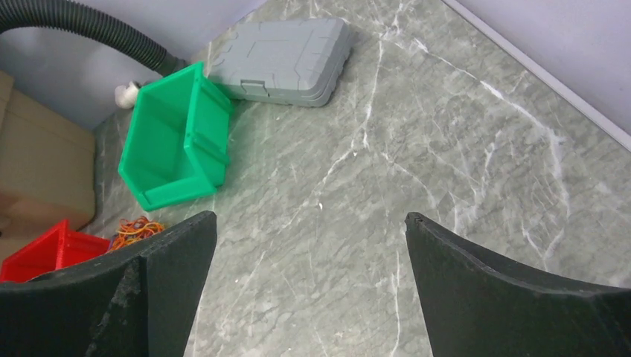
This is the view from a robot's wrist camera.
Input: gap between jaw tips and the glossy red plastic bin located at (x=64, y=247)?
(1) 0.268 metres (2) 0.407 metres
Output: (2)
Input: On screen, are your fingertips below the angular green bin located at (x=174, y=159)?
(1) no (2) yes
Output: (2)
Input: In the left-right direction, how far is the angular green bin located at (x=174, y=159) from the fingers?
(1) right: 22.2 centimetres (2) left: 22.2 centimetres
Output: (2)
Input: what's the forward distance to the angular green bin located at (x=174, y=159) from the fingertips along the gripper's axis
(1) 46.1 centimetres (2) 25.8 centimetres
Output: (2)
